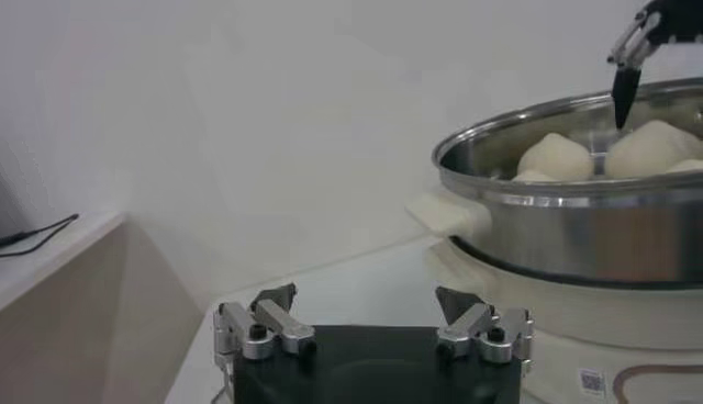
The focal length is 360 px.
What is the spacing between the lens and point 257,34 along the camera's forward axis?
1.777 ft

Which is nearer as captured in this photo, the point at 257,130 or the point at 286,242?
the point at 257,130

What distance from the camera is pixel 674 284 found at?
0.715ft

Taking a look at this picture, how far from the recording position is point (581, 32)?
0.592m

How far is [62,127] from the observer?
560 mm

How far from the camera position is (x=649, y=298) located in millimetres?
227

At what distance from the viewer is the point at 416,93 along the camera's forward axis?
1.939ft

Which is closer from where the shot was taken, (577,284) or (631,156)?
(577,284)

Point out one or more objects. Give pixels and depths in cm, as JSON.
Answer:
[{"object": "steamer", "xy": [582, 226], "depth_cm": 23.0}]

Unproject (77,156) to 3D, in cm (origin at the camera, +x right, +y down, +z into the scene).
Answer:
(-44.4, -7.6, 57.6)

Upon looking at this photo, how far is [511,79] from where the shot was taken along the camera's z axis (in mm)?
601

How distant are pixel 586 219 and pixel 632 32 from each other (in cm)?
23.9

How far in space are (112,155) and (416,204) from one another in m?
0.519

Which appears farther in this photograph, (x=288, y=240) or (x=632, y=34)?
(x=288, y=240)

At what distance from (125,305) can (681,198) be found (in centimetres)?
79.8

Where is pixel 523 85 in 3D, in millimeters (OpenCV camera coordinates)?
(288, -200, 607)

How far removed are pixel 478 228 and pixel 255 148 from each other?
423mm

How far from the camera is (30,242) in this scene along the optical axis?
550mm
